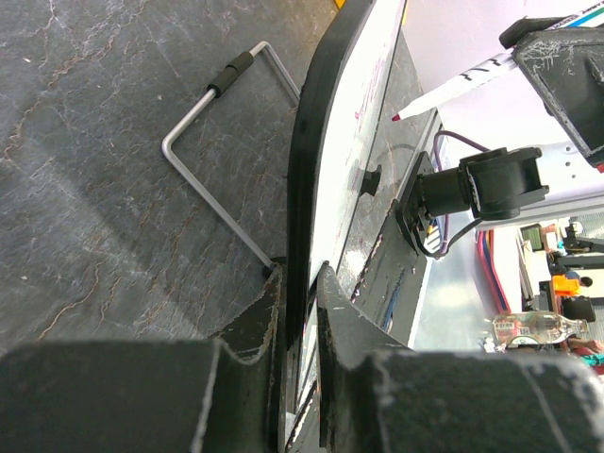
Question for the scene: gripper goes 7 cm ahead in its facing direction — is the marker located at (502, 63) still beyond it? Yes.
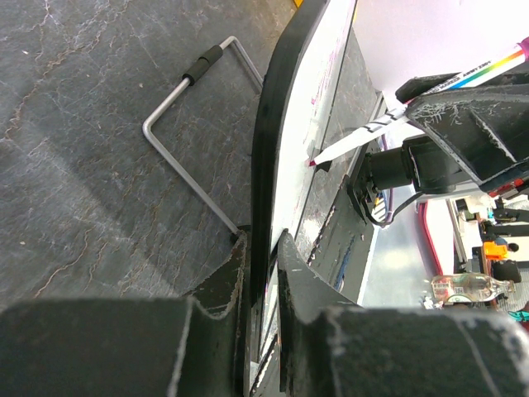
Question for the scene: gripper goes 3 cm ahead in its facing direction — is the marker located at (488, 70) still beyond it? Yes.
